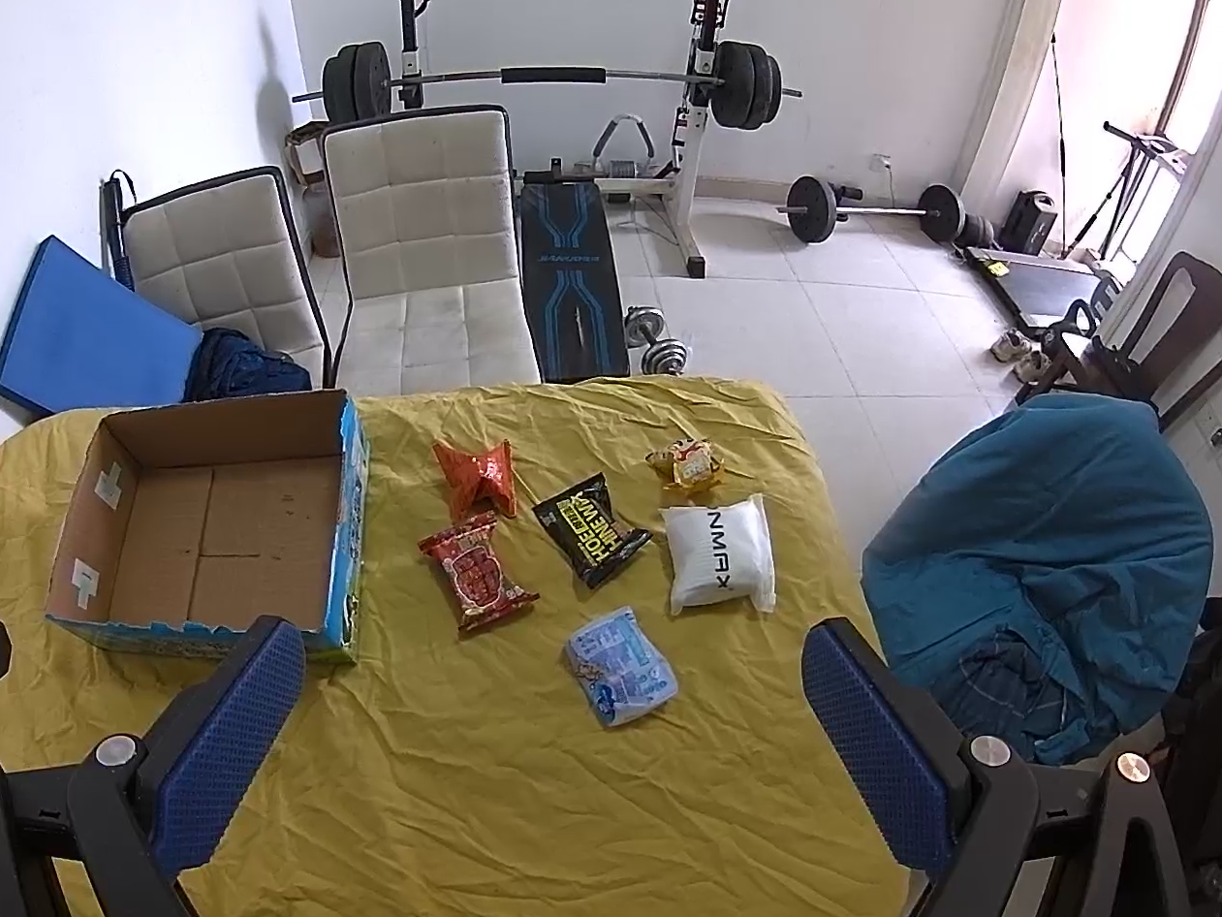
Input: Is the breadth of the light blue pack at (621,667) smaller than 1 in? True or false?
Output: false
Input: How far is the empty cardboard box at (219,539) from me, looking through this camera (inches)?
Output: The empty cardboard box at (219,539) sits about 25.5 in away.
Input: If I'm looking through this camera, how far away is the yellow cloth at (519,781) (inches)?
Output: It's 20.8 in away.
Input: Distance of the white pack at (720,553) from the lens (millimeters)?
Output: Approximately 625 mm.
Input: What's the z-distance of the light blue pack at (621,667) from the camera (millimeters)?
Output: The light blue pack at (621,667) sits about 564 mm away.
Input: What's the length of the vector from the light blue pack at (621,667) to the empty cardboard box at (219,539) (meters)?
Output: I get 0.498 m.
